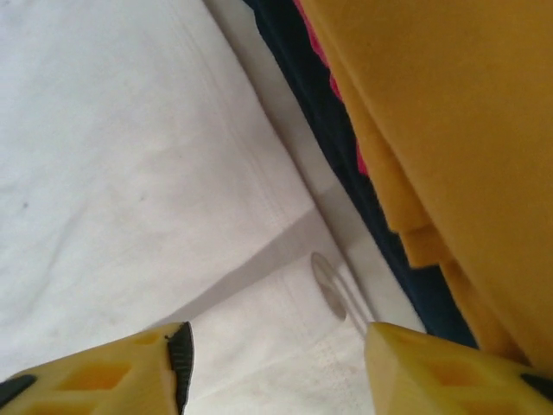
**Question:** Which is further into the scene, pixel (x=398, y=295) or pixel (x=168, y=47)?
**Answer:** Pixel (x=168, y=47)

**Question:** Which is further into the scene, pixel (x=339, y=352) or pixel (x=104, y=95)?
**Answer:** Pixel (x=104, y=95)

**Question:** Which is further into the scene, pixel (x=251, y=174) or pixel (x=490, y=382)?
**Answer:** Pixel (x=251, y=174)

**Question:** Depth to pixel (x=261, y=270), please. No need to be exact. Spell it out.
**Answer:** Six inches

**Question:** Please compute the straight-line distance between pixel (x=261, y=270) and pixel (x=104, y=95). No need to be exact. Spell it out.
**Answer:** Five inches

